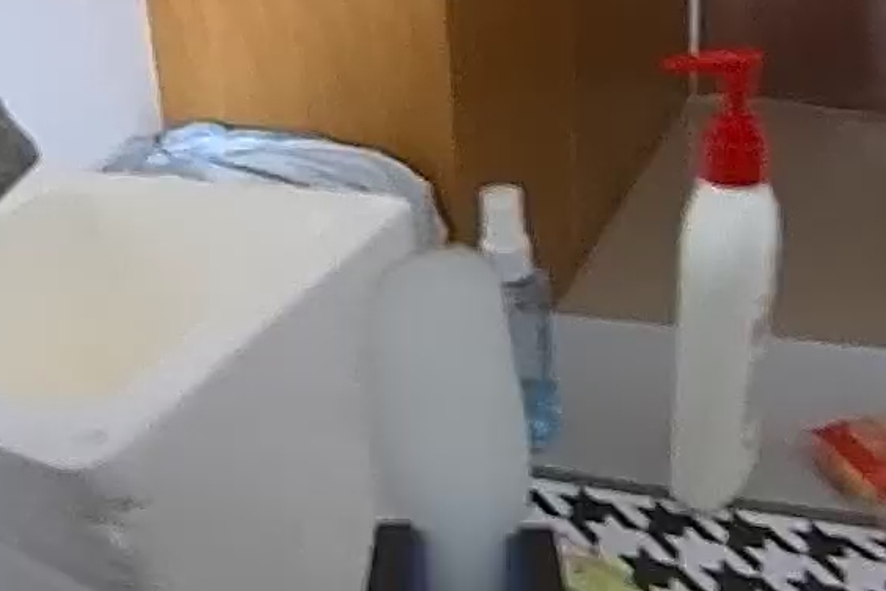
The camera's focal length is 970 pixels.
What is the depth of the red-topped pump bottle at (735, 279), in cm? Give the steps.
Physical size ≈ 4.1 cm
Edges: (675, 280), (776, 279)
Size in the image = √((776 − 675)² + (280 − 279)²) = 101 px
Depth = focal length × physical size / size in the image = 970 × 4.1 / 101 = 39.4 cm
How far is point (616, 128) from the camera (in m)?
2.62
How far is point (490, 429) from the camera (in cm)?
13.6
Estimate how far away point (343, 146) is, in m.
1.55
